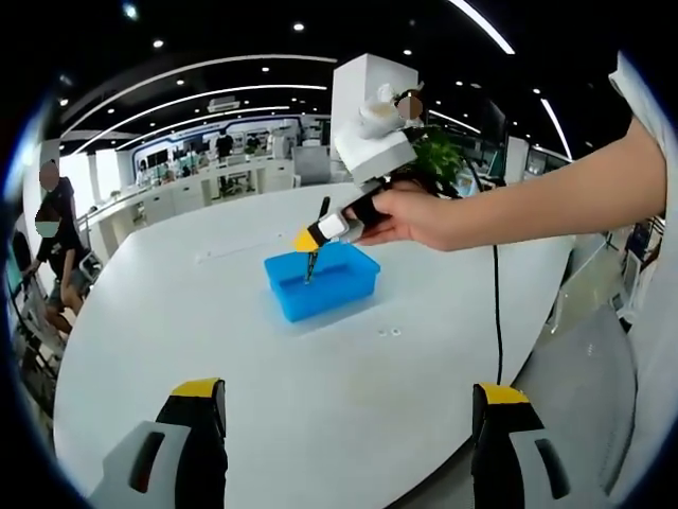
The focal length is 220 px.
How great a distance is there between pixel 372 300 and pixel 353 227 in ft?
0.550

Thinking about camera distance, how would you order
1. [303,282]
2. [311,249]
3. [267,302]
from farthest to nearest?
[303,282] > [267,302] > [311,249]

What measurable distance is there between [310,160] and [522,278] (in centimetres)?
244.4

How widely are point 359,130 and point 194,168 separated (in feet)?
16.487

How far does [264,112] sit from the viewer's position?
153.30 inches

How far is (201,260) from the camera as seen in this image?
0.465 meters

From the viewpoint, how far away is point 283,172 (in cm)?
231.1

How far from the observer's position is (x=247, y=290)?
15.12 inches

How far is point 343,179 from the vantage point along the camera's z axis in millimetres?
2531

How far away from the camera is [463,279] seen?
1.447 feet

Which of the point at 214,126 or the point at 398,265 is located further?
the point at 214,126

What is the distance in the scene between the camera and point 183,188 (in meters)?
1.722

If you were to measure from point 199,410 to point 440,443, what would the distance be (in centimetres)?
23.2

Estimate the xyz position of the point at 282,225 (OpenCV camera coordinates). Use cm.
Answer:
(-21.1, -15.2, 64.6)

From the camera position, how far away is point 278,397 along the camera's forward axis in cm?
22.3

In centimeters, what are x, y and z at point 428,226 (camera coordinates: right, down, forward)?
(7.2, -4.6, 19.9)

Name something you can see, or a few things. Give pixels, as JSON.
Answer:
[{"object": "container", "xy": [319, 284]}]

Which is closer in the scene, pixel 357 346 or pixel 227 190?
pixel 357 346
